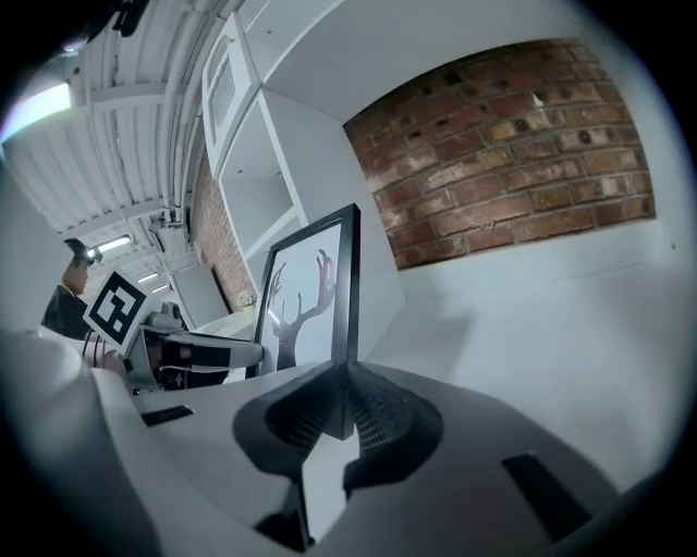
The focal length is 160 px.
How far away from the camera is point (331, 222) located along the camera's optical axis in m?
0.156

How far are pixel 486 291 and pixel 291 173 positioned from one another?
1.364ft

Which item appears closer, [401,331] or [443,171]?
[401,331]

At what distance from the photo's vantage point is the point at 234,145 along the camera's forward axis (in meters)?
0.257

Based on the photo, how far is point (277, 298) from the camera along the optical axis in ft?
0.563

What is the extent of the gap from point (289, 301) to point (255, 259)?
30.6 centimetres

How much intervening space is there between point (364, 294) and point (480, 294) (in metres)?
0.252

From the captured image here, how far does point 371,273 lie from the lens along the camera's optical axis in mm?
299

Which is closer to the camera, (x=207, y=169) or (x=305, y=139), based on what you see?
(x=305, y=139)

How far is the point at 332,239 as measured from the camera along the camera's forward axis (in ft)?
0.491

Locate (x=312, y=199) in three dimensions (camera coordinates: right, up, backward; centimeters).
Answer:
(-4.7, 11.5, -21.6)

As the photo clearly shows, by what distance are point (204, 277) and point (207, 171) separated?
1.300 meters

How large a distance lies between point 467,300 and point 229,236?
156.7 cm

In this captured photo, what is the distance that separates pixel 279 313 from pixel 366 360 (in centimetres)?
16.1

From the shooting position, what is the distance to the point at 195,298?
1629 mm

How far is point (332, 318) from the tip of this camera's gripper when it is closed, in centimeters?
3.4

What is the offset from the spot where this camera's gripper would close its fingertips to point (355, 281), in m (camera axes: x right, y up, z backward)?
(0.015, 0.053, -0.028)

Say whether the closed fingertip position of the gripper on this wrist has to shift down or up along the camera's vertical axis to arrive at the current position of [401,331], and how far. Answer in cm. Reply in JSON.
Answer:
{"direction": "down", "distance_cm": 4.0}

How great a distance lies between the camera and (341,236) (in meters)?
0.145

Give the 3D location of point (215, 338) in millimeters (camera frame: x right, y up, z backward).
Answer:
(-135, -60, -139)

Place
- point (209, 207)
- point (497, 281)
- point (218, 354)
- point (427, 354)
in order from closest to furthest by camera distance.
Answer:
point (218, 354) < point (427, 354) < point (497, 281) < point (209, 207)

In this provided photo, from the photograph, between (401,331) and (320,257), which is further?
(401,331)

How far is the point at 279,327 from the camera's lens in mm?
157

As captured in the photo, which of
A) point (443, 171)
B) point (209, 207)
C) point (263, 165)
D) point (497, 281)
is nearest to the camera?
point (497, 281)

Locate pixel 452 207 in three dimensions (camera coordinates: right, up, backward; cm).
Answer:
(26.2, 18.1, -34.1)

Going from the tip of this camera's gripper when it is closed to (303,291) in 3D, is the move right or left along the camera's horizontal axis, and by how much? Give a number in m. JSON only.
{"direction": "left", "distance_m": 0.033}

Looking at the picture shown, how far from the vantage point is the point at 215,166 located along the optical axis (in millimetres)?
312
